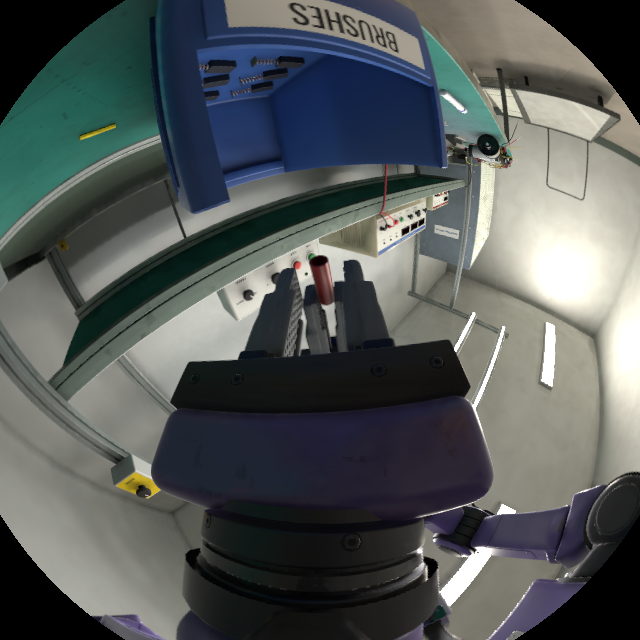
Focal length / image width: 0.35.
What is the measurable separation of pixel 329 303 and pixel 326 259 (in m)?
0.037

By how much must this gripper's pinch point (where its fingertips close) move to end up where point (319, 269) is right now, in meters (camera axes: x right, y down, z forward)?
(-0.002, -0.007, -0.007)

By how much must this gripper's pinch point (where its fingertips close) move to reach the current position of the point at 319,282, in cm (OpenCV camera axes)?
(-0.2, 0.0, 0.3)

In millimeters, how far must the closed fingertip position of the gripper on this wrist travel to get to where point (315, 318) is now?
31

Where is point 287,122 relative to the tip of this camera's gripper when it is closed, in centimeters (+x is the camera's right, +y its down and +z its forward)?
(-4.1, -21.2, 4.5)

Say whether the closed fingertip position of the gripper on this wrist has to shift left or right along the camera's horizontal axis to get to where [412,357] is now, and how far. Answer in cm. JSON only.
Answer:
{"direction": "right", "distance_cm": 2.6}

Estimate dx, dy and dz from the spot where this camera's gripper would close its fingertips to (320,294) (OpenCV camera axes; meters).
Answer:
(-0.001, 0.007, 0.013)

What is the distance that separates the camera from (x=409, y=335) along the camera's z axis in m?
2.459

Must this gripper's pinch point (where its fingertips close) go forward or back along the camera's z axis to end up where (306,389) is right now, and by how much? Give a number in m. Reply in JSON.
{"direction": "back", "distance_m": 0.091}

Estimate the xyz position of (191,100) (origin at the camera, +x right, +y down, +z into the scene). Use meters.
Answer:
(-0.036, -0.061, 0.034)

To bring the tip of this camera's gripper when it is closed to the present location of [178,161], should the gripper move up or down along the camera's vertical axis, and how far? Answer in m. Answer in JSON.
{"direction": "up", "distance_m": 0.020}

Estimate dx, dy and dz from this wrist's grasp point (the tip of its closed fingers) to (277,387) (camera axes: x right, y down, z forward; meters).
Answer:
(-0.014, 0.045, -0.089)

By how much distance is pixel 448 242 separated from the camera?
1.884 m

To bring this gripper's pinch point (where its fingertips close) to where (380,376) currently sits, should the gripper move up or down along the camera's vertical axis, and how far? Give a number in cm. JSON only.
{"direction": "down", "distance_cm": 4.2}

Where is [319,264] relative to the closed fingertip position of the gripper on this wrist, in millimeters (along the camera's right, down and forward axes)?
(-2, -13, 4)

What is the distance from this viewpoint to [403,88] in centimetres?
8.6

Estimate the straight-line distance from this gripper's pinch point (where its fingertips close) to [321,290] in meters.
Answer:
0.010

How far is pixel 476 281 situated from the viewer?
3052 millimetres
